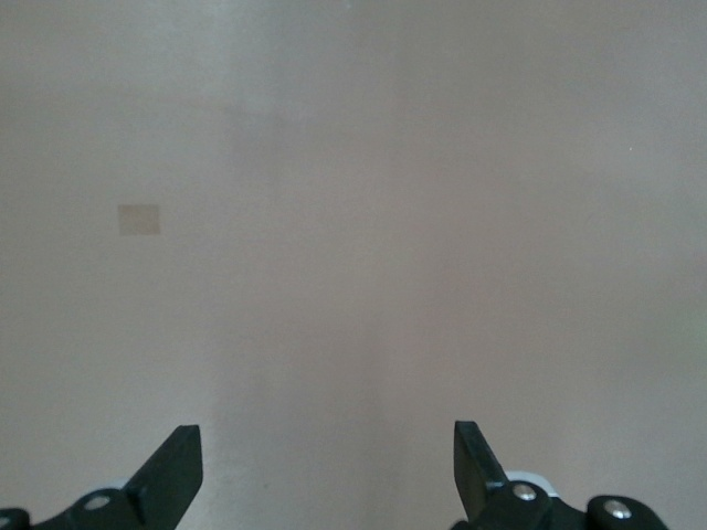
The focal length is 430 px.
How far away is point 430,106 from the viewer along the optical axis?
0.380 meters

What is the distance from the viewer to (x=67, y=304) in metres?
0.325

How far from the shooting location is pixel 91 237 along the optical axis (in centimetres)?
32.4

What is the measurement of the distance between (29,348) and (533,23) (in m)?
0.510

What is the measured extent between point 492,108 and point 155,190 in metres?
0.302

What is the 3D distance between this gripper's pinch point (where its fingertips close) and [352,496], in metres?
0.277

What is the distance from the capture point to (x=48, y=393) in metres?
0.327

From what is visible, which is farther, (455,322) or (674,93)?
(674,93)

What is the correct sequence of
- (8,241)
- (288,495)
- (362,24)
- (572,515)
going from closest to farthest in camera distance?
(572,515)
(8,241)
(362,24)
(288,495)

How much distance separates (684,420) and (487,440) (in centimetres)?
25.5

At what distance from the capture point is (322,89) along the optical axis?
355 millimetres

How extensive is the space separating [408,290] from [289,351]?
0.118m

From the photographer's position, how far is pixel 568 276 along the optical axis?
433 mm

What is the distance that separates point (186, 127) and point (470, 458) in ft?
1.032

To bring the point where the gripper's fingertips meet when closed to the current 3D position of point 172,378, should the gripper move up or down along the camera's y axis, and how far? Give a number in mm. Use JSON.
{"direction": "down", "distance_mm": 26}

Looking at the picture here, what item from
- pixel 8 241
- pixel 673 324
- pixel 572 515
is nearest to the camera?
pixel 572 515

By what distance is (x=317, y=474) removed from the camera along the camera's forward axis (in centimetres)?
38.7

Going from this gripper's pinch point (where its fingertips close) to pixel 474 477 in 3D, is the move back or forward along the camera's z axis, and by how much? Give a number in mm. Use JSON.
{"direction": "back", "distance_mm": 44}

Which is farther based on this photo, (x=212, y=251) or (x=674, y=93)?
(x=674, y=93)

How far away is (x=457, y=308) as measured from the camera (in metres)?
0.406

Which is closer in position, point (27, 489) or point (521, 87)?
point (27, 489)

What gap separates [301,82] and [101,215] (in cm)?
18.9

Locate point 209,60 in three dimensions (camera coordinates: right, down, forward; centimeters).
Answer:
(-11.5, -16.4, 33.3)

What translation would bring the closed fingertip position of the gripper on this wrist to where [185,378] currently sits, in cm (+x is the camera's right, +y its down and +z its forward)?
(-13.1, 2.7, 18.7)

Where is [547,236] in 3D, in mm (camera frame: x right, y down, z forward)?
(189, -33, 422)

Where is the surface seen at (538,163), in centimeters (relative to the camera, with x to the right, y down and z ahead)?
(17.6, -10.3, 41.2)

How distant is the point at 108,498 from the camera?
0.105 metres
